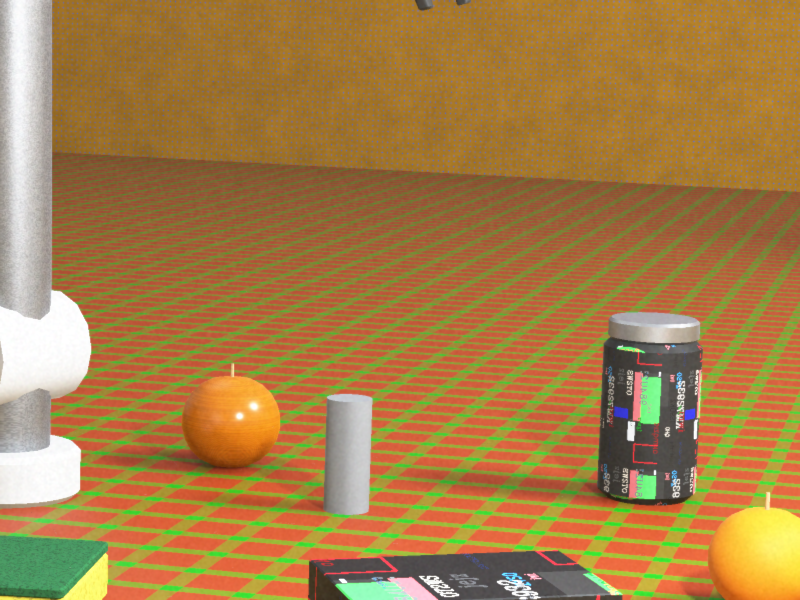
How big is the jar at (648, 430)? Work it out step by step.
True size ~ 13.8 cm
Edge pixels: (645, 504), (654, 313)
Size in pixels = sqrt((654 - 645)**2 + (504 - 313)**2) = 191 px
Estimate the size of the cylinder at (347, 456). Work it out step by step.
True size ~ 8.3 cm
Edge pixels: (346, 514), (349, 394)
Size in pixels = sqrt((349 - 346)**2 + (514 - 394)**2) = 120 px
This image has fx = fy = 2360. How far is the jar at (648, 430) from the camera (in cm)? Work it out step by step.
Distance = focal length * true size / size in pixels = 2360 * 13.8 / 191 = 170.5 cm
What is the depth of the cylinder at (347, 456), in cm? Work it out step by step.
Distance = focal length * true size / size in pixels = 2360 * 8.3 / 120 = 163.2 cm
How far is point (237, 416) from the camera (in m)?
1.74
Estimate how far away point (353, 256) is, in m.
3.17
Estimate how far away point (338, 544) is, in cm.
154.2
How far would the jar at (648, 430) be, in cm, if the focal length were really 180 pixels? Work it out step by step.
Distance = focal length * true size / size in pixels = 180 * 13.8 / 191 = 13.0 cm
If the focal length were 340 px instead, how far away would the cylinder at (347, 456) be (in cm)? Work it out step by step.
Distance = focal length * true size / size in pixels = 340 * 8.3 / 120 = 23.5 cm
